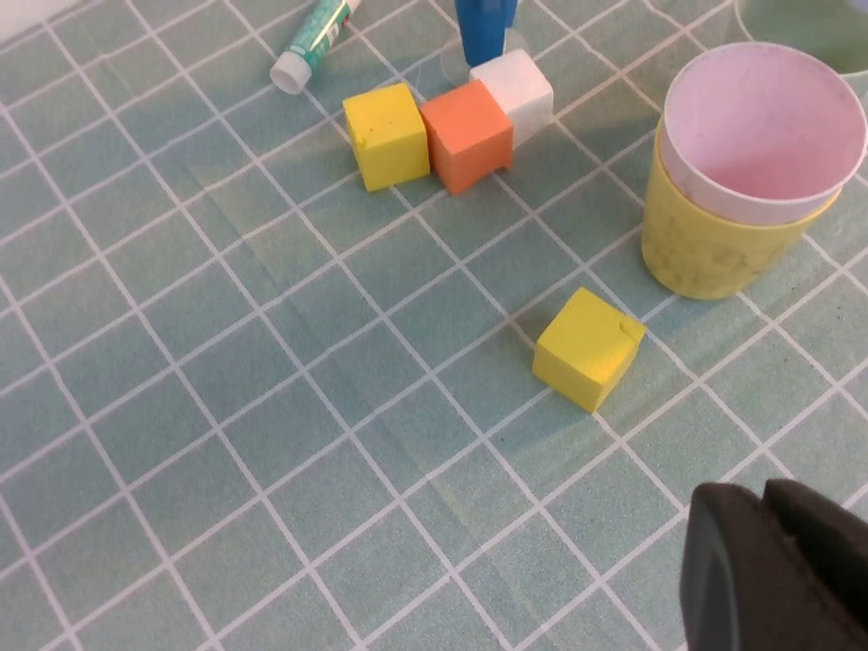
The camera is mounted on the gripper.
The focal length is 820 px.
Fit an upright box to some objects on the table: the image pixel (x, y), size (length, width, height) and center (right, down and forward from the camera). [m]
- yellow cup: [693, 252], [0.071, 0.028, 0.087], [0.118, -0.034, 0.369] m
- yellow cube: [590, 345], [0.038, 0.037, 0.036], [0.070, 0.015, 0.376] m
- orange cube: [469, 134], [0.040, 0.036, 0.038], [0.015, -0.093, 0.430] m
- yellow cube: [387, 129], [0.037, 0.036, 0.038], [-0.025, -0.095, 0.433] m
- white cube: [514, 80], [0.038, 0.031, 0.031], [0.043, -0.120, 0.445] m

